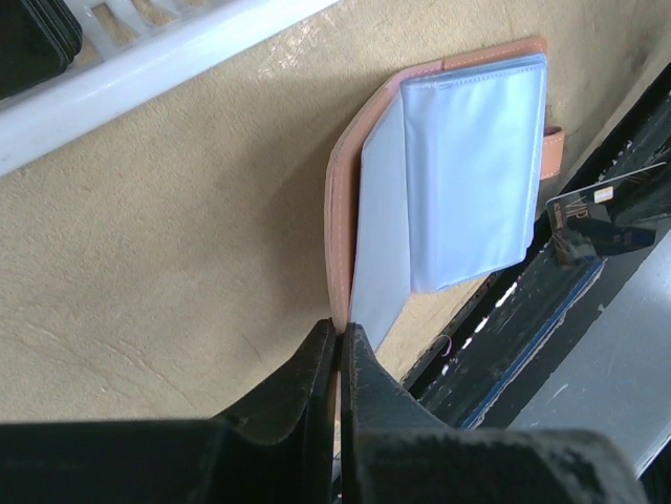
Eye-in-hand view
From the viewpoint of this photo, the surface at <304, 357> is 106 mm away.
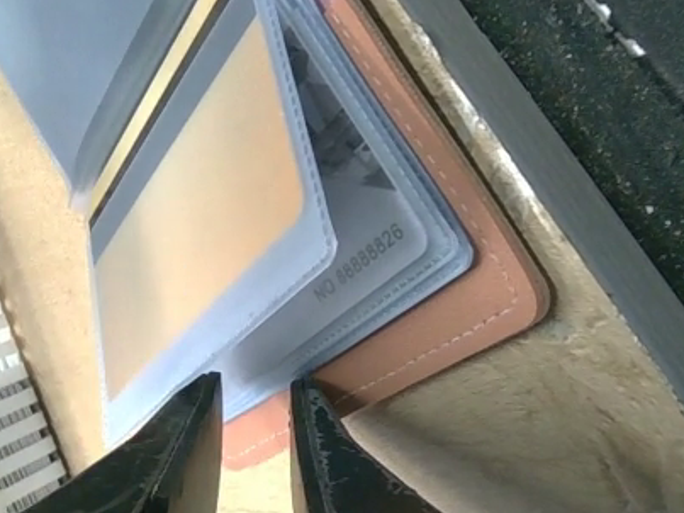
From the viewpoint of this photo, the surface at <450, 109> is 114 mm away.
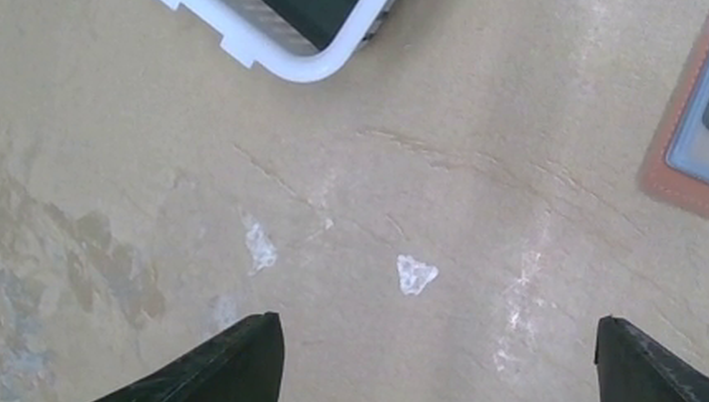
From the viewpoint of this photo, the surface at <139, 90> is 325 mm away.
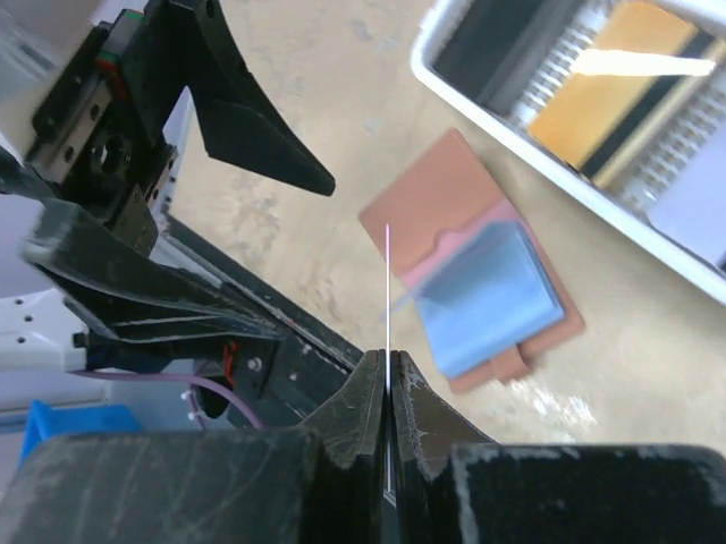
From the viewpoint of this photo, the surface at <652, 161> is 242 mm away.
